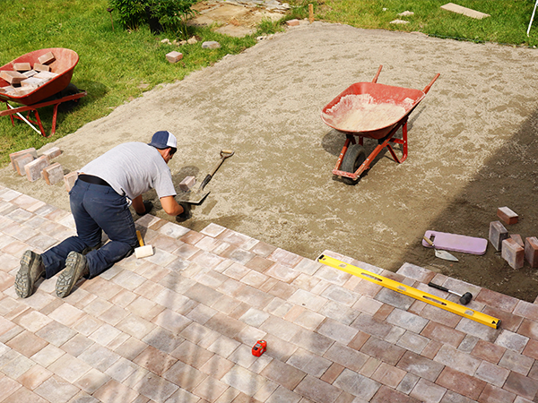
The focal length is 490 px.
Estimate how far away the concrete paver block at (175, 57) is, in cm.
1029.7
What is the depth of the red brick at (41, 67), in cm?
853.9
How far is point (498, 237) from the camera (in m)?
5.031
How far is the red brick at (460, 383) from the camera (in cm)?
356.6
